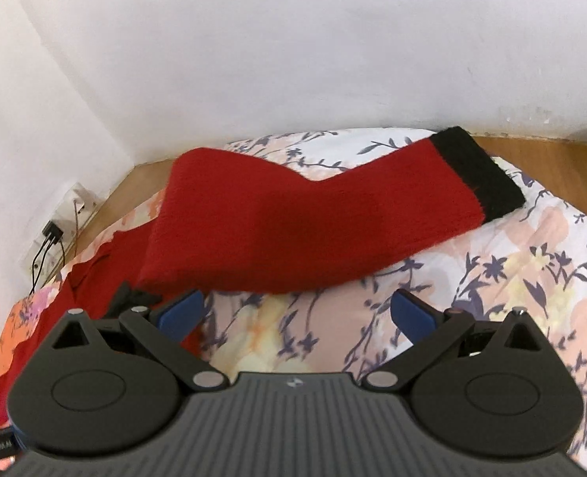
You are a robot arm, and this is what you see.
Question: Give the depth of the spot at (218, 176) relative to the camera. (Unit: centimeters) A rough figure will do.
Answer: 25

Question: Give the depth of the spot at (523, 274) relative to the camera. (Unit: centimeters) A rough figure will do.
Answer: 16

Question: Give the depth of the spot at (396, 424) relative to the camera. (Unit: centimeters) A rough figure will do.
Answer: 4

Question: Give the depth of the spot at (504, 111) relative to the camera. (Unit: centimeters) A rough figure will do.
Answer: 22

